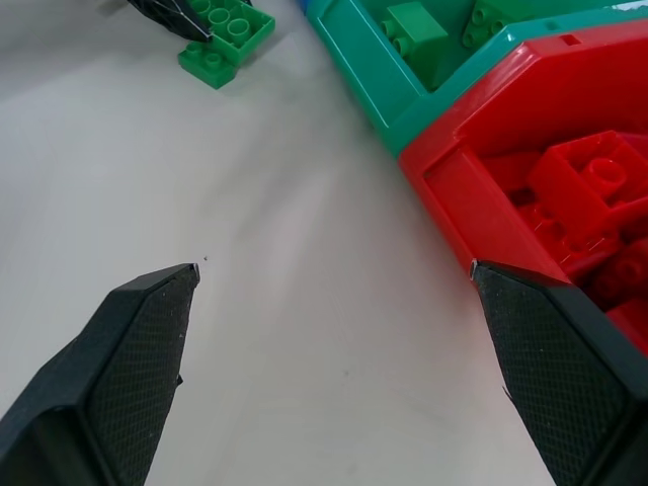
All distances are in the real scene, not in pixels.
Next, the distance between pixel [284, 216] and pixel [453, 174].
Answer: Approximately 85 mm.
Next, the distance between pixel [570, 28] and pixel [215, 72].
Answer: Approximately 170 mm.
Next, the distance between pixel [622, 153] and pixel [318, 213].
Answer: Approximately 128 mm.
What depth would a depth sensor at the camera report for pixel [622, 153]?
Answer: It's 147 mm away.
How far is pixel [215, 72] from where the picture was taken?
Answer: It's roughly 223 mm from the lens.
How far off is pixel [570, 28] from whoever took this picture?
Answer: I'd say 134 mm.
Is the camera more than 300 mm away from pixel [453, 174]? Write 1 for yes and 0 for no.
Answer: 0
